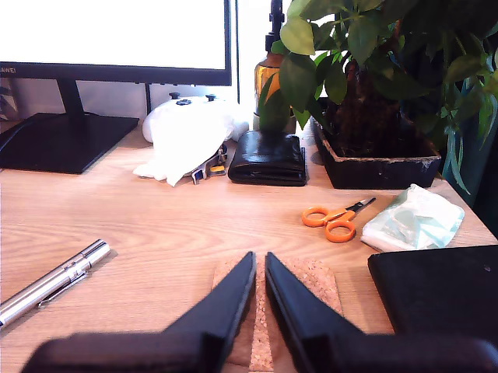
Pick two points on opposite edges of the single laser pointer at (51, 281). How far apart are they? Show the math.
Actual span: about 1.8 cm
Edges: (46, 274), (59, 294)
Span in the image = sqrt((59 - 46)^2 + (294 - 274)^2) = 24 px
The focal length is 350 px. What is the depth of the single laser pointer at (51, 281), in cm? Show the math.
Depth = focal length * actual span / span in the image = 350 * 1.8 / 24 = 26.2 cm
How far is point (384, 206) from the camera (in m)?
0.383
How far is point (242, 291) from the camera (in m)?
0.098
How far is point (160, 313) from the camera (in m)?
0.262
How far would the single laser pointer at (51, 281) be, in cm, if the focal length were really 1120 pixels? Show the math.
Depth = focal length * actual span / span in the image = 1120 * 1.8 / 24 = 84.0 cm
